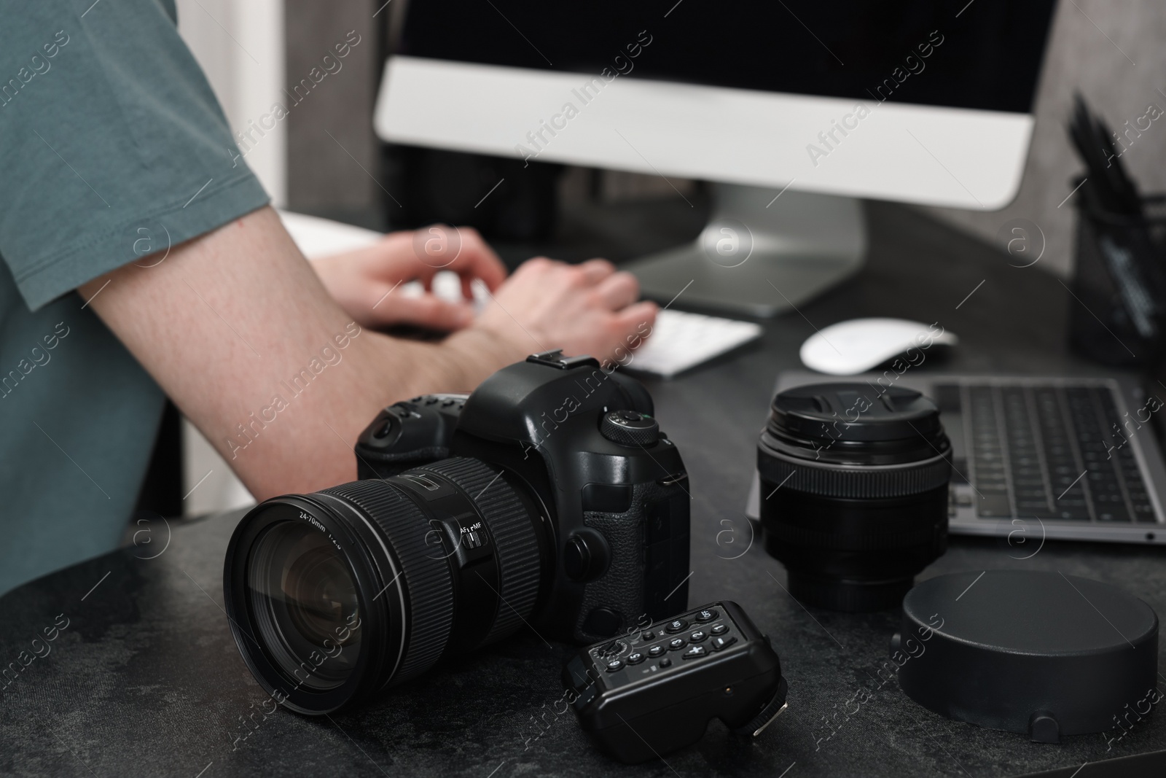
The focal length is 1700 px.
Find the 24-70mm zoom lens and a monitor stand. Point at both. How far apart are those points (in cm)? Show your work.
24-70mm zoom lens: at (380, 580), depth: about 60.7 cm
Monitor stand: at (759, 252), depth: about 121.8 cm
Gap in the image plane: about 25.9 cm
Depth gap = 121.8 - 60.7 = 61.1 cm
Straight-line distance = sqrt(gap in the image plane^2 + depth gap^2) = sqrt(25.9^2 + 61.1^2) = 66.4 cm
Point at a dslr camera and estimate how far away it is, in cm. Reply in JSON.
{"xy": [464, 537], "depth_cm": 64.4}
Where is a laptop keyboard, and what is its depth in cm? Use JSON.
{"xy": [1045, 453], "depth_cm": 84.0}
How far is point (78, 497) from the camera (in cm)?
92.7
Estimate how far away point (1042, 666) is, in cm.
61.5
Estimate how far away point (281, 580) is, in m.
0.647
